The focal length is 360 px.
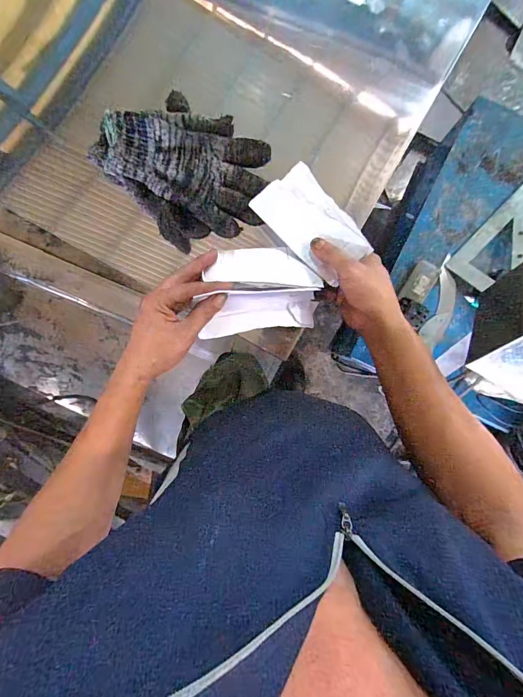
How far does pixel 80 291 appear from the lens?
1449mm

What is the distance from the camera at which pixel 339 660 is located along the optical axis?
15.7 centimetres

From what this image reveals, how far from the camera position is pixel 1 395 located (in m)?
1.526

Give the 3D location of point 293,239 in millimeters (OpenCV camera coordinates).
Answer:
(41, -140, 462)

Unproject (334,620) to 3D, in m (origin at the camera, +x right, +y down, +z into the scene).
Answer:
(0.035, 0.129, 0.171)

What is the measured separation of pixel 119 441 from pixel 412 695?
32.1 centimetres

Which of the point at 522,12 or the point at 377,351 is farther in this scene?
the point at 522,12

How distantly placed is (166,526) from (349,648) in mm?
276

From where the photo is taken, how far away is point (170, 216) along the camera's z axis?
0.472 m

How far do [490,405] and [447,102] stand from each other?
113.0cm

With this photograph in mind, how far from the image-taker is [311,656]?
6.08 inches

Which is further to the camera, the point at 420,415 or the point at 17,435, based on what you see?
the point at 17,435

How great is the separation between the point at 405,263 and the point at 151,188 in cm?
69.0

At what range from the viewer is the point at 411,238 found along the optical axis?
0.919 metres

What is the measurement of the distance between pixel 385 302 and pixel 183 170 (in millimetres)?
306

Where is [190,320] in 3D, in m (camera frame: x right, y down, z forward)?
(-0.082, -0.032, 0.410)

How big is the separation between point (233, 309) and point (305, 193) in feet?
0.576

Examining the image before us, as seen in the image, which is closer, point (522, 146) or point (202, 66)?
point (522, 146)

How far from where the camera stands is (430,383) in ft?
1.266

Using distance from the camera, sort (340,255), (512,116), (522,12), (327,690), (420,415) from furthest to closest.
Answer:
(522,12) > (512,116) > (340,255) > (420,415) > (327,690)

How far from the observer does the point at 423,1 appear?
500mm

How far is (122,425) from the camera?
15.11 inches

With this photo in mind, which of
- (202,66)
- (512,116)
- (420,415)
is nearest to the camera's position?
(420,415)
